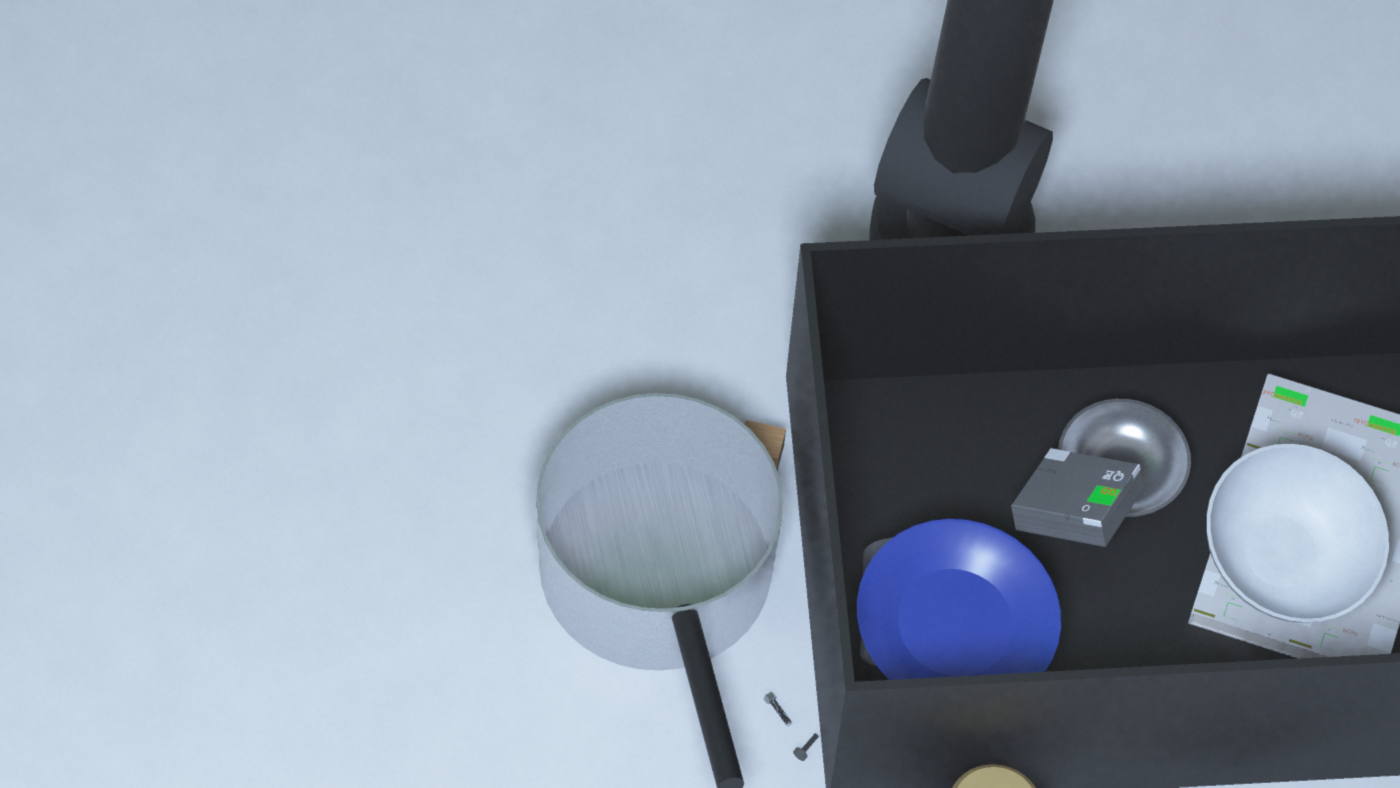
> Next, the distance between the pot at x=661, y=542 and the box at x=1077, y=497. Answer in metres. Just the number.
0.35
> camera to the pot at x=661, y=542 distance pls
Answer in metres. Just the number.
3.59
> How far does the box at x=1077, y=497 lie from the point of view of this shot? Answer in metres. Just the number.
3.54
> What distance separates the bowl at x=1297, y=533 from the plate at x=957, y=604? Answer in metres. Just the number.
0.31
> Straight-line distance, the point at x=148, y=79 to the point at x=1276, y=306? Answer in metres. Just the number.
1.01
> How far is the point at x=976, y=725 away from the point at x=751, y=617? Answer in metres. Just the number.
0.26
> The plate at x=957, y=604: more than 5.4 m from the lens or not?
No
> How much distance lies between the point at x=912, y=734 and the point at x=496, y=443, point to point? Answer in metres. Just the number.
0.48
